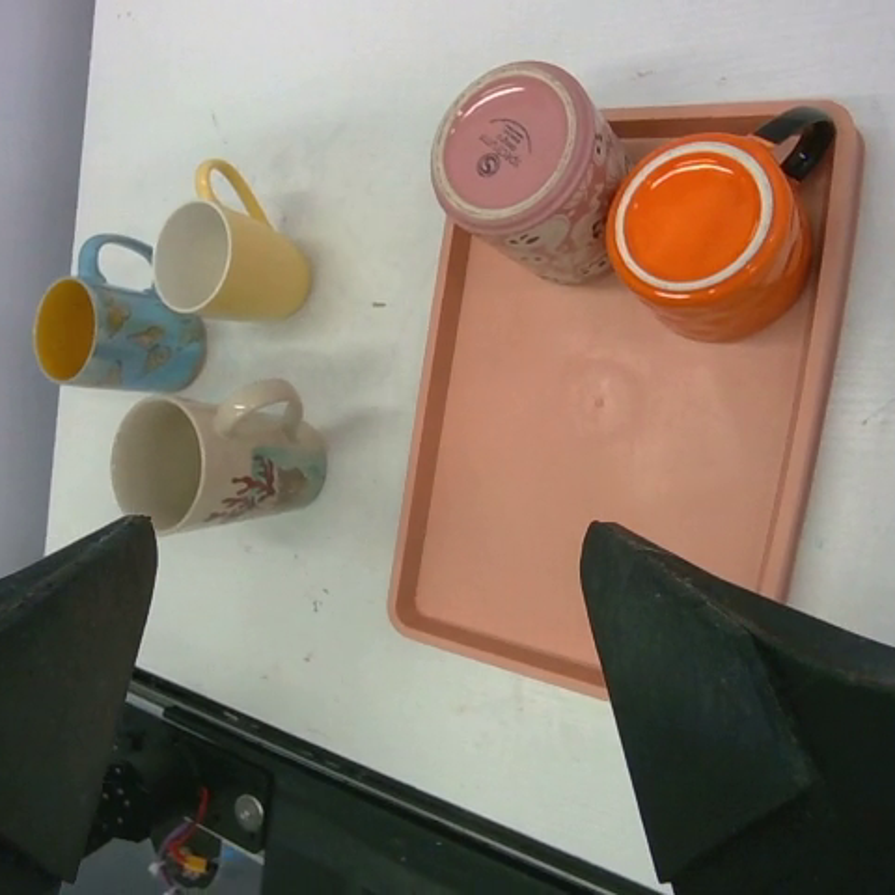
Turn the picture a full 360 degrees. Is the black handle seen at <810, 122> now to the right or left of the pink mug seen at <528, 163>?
Right

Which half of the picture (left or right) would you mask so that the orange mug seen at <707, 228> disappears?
Right

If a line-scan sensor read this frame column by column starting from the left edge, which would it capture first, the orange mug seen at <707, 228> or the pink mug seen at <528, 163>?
The pink mug

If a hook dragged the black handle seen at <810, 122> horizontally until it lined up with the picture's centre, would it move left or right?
Left

